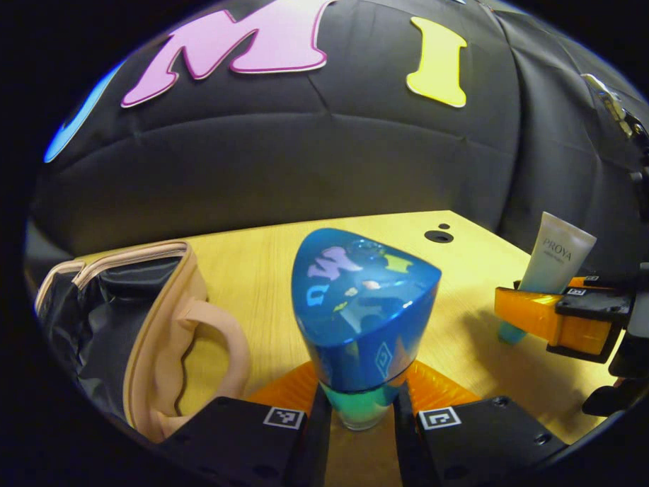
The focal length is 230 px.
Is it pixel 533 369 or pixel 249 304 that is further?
pixel 249 304

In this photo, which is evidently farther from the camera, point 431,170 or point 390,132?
point 431,170

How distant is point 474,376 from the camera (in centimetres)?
12.9

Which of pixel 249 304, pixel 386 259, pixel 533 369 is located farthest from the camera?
pixel 249 304

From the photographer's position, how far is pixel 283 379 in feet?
0.32

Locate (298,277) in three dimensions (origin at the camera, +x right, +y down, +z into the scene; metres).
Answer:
(-0.008, 0.012, 0.068)

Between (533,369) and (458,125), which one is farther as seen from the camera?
(458,125)

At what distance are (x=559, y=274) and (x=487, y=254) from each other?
10.20 inches

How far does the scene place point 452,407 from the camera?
0.06 meters

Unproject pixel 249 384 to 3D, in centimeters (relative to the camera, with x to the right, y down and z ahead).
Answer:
(-7.1, 13.1, 15.2)

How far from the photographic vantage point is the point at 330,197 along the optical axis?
1.481 ft

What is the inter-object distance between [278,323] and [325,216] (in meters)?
0.30

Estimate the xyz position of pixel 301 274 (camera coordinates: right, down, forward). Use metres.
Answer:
(-0.007, 0.010, 0.068)

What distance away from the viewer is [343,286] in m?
0.06

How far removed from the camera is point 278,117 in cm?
31.7

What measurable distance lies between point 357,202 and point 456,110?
1.083 feet

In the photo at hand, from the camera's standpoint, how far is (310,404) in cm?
7.6

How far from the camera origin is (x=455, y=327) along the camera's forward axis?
189 millimetres

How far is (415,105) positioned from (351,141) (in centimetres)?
15.7

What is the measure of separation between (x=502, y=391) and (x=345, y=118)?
0.47 metres

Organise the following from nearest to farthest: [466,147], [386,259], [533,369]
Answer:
[386,259], [533,369], [466,147]

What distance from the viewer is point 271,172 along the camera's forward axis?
0.39 meters

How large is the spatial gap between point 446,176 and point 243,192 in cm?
44.5
